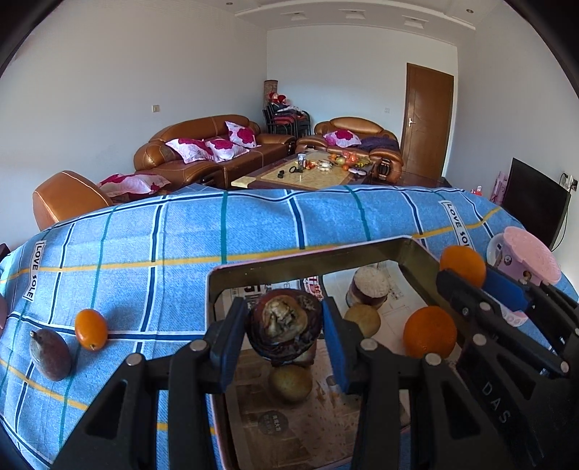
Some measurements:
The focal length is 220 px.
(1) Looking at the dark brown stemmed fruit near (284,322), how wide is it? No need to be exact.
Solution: Close to 35 millimetres.
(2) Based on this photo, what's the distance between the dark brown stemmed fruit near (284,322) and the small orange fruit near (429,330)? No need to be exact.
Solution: 110 millimetres or so.
